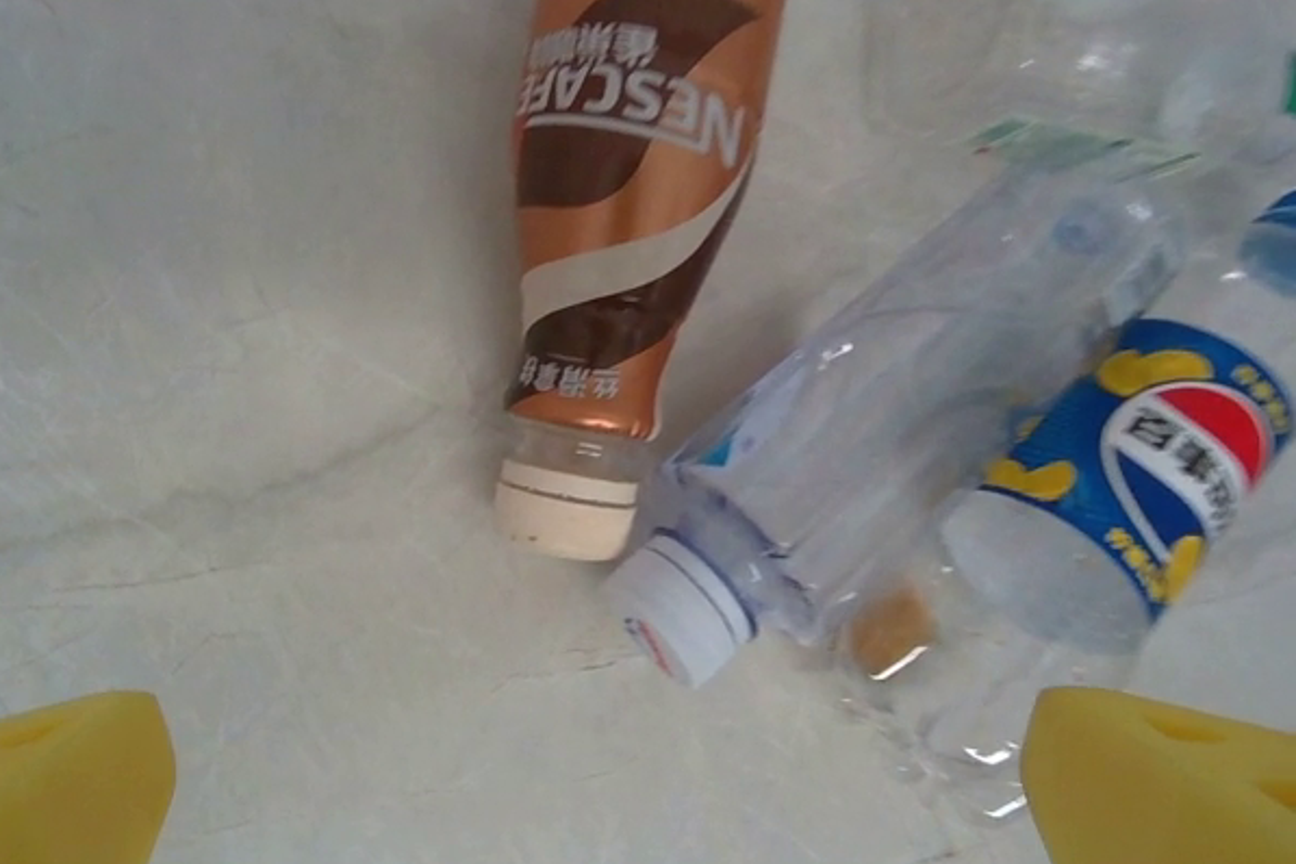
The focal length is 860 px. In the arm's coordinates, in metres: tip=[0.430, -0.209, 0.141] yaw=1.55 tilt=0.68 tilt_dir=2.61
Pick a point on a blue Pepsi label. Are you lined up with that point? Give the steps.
Blue Pepsi label: pixel (1149, 454)
Going straight down, the gripper lands at: (409, 622)
Offset right in the image ≈ 0.170 m
Offset up in the image ≈ 0.038 m
Image right, in the arm's axes = (cos(yaw), sin(yaw)) = (cos(1.55), sin(1.55)) = (0.021, 1.000)
Image up, in the arm's axes = (-sin(yaw), cos(yaw)) = (-1.000, 0.021)
Move = offset right · image right + offset up · image up = 0.170 · (0.021, 1.000) + 0.038 · (-1.000, 0.021) = (-0.034, 0.171) m
New position = tip + move = (0.430, -0.209) + (-0.034, 0.171) = (0.396, -0.038) m
Length of the move = √((-0.034)² + 0.171²) = 0.174 m
Lined up (within 0.02 m)? 0.174 ≥ 0.02, so no
